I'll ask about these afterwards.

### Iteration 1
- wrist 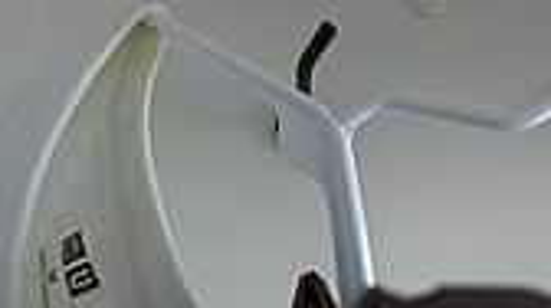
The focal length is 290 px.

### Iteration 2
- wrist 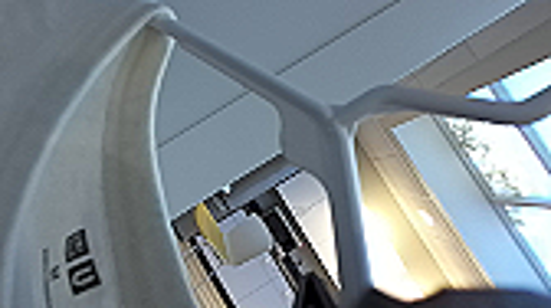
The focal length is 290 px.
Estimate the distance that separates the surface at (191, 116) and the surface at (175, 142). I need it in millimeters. About 44 mm.
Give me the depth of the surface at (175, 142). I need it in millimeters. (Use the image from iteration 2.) About 419 mm.
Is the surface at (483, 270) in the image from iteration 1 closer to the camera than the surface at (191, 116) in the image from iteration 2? Yes.
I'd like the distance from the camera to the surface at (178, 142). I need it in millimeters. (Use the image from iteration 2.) About 420 mm.
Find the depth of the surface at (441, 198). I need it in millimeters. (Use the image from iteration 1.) About 280 mm.
